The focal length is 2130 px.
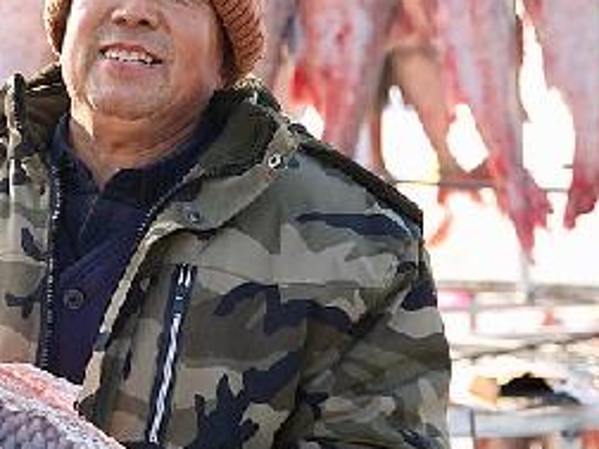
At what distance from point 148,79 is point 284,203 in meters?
0.23

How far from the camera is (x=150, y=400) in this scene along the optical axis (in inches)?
103

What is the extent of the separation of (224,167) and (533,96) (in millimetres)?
13008

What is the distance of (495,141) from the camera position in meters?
5.75

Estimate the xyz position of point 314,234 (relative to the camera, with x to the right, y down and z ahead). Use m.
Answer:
(0.02, 0.01, 2.69)

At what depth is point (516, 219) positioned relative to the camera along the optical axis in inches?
226

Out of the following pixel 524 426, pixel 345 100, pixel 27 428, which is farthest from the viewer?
pixel 345 100

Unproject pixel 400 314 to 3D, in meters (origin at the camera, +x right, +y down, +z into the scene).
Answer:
(0.13, 0.11, 2.68)

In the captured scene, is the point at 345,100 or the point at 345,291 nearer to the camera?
the point at 345,291

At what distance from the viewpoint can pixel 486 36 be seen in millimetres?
5797

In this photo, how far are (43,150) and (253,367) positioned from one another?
410 mm

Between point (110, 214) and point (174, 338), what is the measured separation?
0.67 feet

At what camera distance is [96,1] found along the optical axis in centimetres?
272

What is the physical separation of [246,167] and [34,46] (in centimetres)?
289

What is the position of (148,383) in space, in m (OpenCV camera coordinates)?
(-0.19, 0.20, 2.63)

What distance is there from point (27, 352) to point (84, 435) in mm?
291

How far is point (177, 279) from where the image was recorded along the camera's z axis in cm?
264

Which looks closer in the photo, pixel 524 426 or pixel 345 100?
pixel 524 426

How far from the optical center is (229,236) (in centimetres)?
266

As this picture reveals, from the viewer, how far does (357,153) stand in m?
5.90

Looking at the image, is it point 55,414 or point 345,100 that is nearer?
point 55,414

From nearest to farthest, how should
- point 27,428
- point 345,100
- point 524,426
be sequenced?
point 27,428
point 524,426
point 345,100

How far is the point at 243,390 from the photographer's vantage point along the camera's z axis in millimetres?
2637
